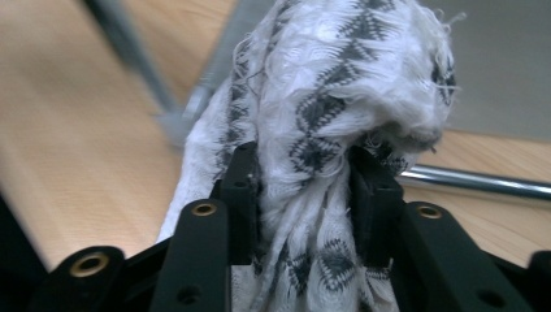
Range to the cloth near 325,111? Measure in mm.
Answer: 72 millimetres.
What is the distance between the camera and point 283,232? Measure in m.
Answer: 0.079 metres.
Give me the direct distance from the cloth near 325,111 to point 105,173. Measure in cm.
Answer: 10.8 centimetres.
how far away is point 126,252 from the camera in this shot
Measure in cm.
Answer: 11.0 centimetres.
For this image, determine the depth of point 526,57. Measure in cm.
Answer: 15.3 centimetres.
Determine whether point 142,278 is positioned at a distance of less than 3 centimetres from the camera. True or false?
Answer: False.
